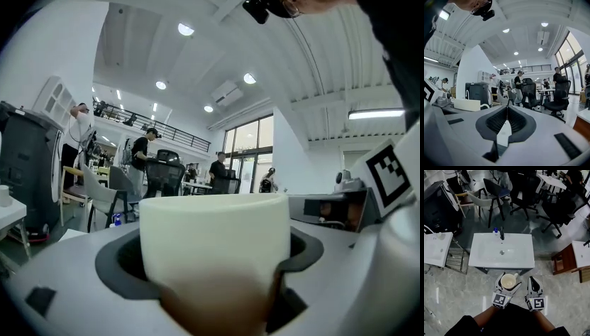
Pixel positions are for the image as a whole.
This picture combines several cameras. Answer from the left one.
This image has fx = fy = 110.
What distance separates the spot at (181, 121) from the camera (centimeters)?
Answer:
621.3 centimeters
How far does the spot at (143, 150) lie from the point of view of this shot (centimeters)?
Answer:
165.1 centimeters
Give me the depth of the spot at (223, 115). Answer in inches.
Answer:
235.4 inches
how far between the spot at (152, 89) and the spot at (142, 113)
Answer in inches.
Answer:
57.8 inches
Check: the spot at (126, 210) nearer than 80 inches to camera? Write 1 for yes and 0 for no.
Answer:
1
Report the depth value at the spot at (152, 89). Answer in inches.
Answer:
191.1 inches
